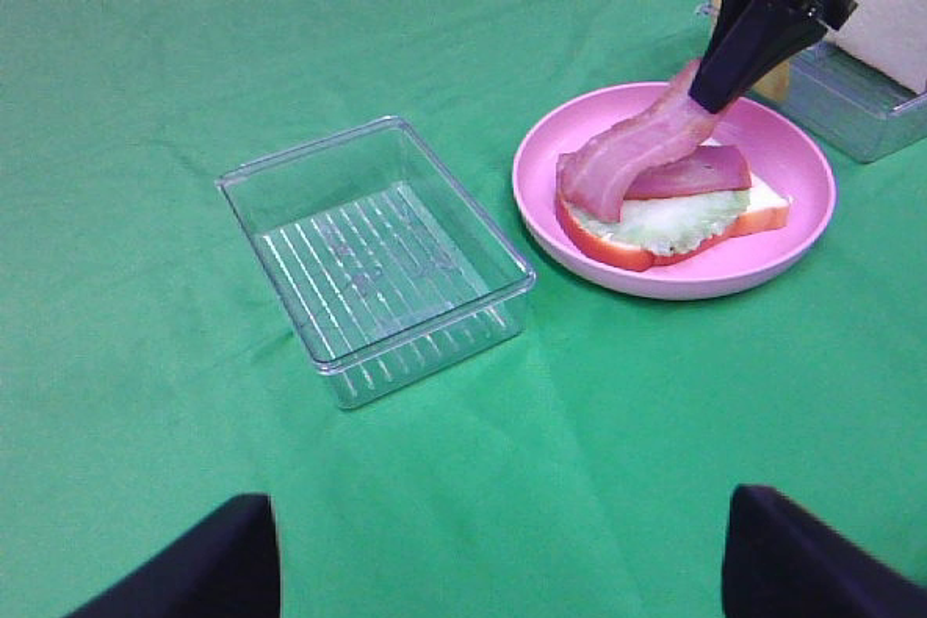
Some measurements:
Measured along the approach axis, the fingertips are short of the bacon strip located at (597, 176) by forty centimetres.
The lateral correction needed for the bacon strip located at (597, 176) is to the right.
